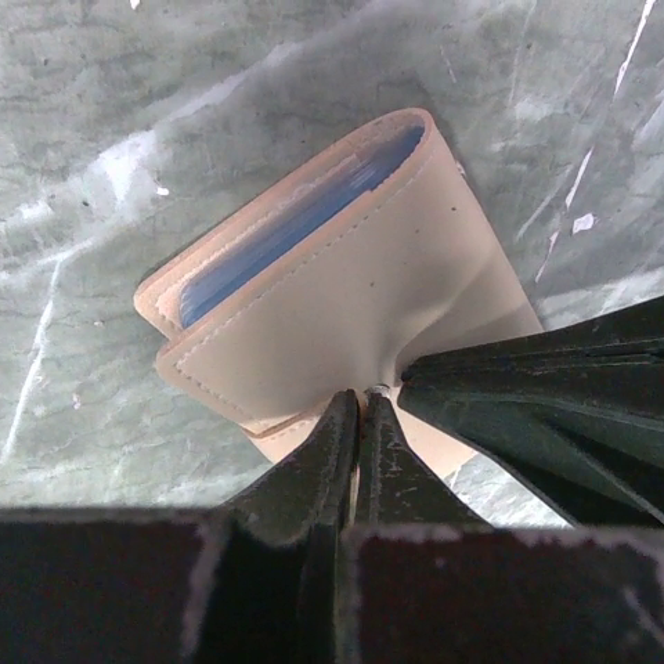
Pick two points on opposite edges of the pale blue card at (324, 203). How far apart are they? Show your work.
Real size: about 6.3 cm
Edge pixels: (180, 311), (422, 130)
Apparent size = sqrt((422 - 180)^2 + (311 - 130)^2) = 302 px
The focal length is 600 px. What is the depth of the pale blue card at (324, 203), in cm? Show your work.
Depth = focal length * real size / apparent size = 600 * 6.3 / 302 = 12.5 cm
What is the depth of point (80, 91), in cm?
10.5
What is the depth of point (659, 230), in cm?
18.7
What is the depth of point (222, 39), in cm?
10.8
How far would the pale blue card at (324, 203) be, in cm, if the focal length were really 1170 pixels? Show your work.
Depth = focal length * real size / apparent size = 1170 * 6.3 / 302 = 24.4 cm
